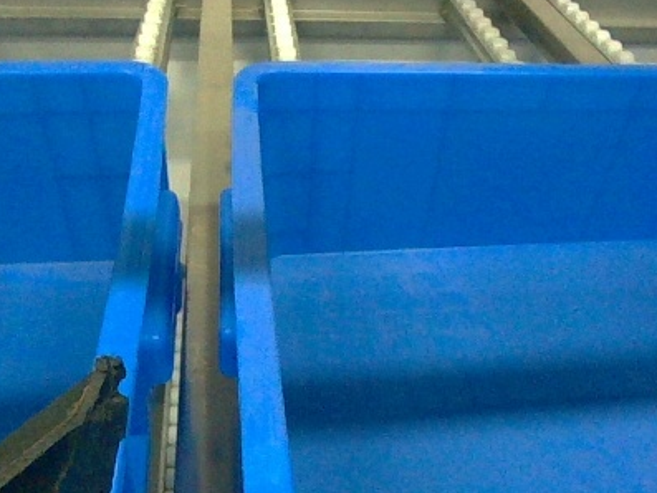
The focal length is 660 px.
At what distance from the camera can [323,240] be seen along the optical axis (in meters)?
0.514

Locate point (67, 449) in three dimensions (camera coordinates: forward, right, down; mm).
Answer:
(82, -32, 25)

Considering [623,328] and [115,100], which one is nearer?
[115,100]

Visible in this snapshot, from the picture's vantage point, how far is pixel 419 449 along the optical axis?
0.412 meters

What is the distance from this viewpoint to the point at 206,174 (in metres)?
0.572

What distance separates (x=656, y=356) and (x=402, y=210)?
0.209m

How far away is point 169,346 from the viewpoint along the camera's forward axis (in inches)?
11.28

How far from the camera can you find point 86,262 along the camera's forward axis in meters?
0.493

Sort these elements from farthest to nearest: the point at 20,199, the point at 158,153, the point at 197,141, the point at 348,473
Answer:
the point at 197,141, the point at 20,199, the point at 348,473, the point at 158,153

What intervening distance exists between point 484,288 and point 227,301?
0.270 metres

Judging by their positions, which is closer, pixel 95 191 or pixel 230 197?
pixel 230 197

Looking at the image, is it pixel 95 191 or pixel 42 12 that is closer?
pixel 95 191

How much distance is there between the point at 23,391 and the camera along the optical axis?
1.372 ft

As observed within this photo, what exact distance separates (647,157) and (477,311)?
0.572ft

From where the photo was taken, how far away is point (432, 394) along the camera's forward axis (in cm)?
44.1

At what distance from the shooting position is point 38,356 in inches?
17.17

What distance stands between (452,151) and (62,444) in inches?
16.38

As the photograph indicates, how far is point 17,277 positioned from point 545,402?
375 mm

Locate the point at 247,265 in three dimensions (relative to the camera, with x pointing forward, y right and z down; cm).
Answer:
(28.4, -3.4, 0.8)

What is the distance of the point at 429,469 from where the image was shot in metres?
0.403

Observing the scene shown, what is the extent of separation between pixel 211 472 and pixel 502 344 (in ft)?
0.724

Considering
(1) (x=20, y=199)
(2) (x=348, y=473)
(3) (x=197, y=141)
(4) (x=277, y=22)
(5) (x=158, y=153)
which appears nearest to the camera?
(5) (x=158, y=153)

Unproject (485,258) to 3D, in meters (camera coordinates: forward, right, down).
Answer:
(0.531, 0.125, 0.010)
